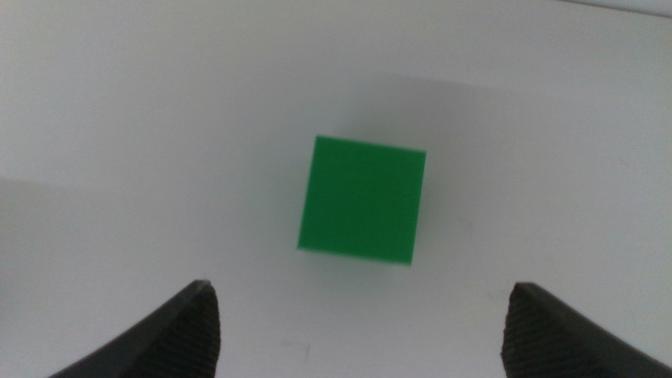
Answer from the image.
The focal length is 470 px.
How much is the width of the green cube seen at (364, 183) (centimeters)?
5.2 cm
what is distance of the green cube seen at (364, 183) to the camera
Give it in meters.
0.220 m
